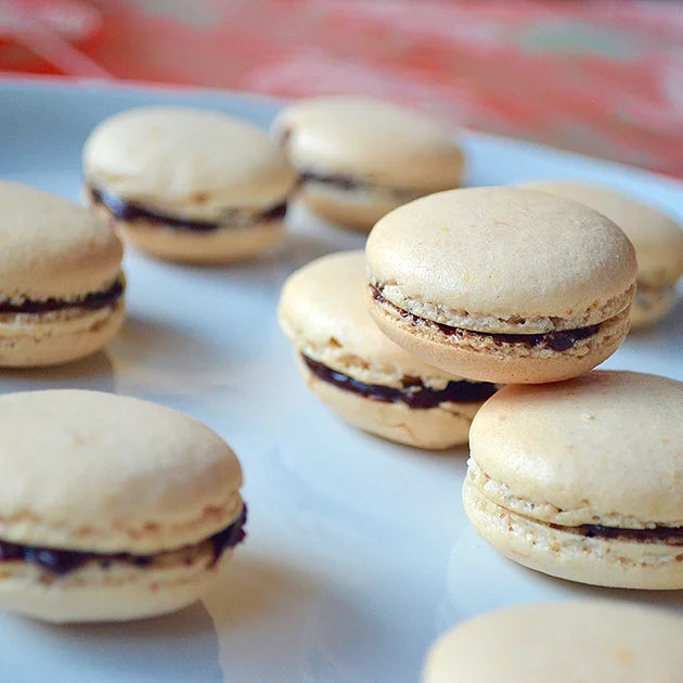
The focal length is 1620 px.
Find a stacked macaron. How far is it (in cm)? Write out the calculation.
Pixel: (371, 360)
Edges: (286, 282), (464, 442)
Size in the image = sqrt((464 - 286)^2 + (442 - 282)^2) = 239 px
Real size: about 4.3 cm
Depth = focal length * real size / size in the image = 1620 * 4.3 / 239 = 29.1 cm
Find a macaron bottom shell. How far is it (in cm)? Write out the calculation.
Pixel: (500, 355)
Edges: (381, 329), (608, 357)
Size in the image = sqrt((608 - 381)^2 + (357 - 329)^2) = 229 px
Real size: about 3.8 cm
Depth = focal length * real size / size in the image = 1620 * 3.8 / 229 = 26.9 cm
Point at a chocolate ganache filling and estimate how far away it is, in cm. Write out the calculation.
Pixel: (498, 337)
Edges: (374, 298), (591, 335)
Size in the image = sqrt((591 - 374)^2 + (335 - 298)^2) = 220 px
Real size: about 3.6 cm
Depth = focal length * real size / size in the image = 1620 * 3.6 / 220 = 26.5 cm
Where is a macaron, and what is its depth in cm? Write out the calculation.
Pixel: (502, 283)
Edges: (368, 268), (630, 298)
Size in the image = sqrt((630 - 368)^2 + (298 - 268)^2) = 264 px
Real size: about 4.4 cm
Depth = focal length * real size / size in the image = 1620 * 4.4 / 264 = 27.0 cm
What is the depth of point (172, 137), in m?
0.354
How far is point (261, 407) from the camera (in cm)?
30.6
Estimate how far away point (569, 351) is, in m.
0.266
